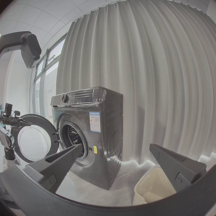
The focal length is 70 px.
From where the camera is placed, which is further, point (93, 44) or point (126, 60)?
point (93, 44)

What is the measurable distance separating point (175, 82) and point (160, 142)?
61.8 centimetres

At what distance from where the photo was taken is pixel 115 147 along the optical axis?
53.2 centimetres

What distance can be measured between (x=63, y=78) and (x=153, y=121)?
1.437m

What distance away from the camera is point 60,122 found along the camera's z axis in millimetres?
566

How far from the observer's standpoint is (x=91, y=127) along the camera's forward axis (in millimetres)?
396

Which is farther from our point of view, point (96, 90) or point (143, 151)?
point (143, 151)

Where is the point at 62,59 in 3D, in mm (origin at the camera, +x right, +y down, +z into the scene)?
(-896, -917, 1112)

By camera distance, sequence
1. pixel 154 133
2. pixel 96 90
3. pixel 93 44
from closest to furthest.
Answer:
pixel 96 90 < pixel 154 133 < pixel 93 44

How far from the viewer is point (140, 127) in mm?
690

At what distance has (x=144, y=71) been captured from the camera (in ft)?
1.921

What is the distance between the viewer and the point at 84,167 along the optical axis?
491 mm

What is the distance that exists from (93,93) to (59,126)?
474 mm

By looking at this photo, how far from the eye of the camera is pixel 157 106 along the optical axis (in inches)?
24.61

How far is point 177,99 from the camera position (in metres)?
0.517

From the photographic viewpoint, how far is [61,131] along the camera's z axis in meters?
0.575

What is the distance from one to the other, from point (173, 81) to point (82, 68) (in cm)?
111.2

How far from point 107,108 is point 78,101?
17.6cm

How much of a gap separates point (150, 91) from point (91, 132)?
61.9 cm

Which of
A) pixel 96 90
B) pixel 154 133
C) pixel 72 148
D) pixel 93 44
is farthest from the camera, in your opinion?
pixel 93 44

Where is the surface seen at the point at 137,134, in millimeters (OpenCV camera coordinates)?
(318, 287, 731)

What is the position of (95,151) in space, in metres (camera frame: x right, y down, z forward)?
(-0.079, 0.262, 0.403)

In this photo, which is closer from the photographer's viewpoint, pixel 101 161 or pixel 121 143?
pixel 101 161
